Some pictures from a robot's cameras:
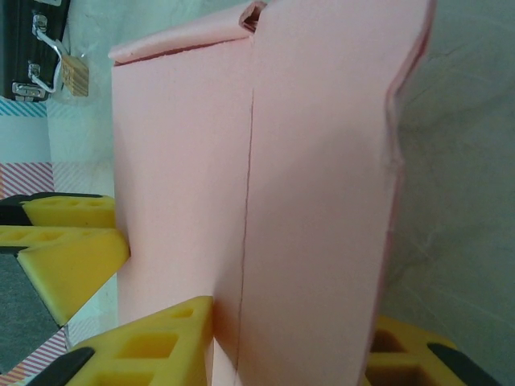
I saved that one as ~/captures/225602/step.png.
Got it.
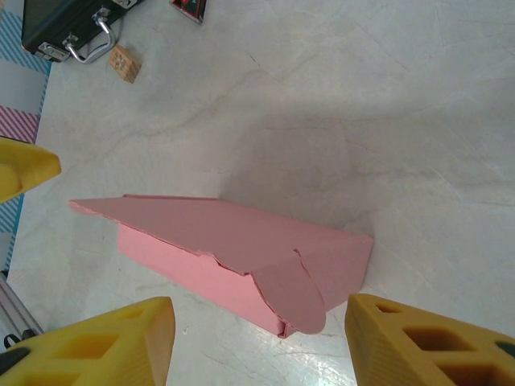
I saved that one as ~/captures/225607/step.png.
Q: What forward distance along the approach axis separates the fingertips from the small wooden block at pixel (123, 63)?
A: I'd say 39.0cm.
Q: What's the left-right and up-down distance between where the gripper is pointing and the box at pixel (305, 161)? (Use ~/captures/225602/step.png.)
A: 0.8cm to the right and 5.2cm up should do it.
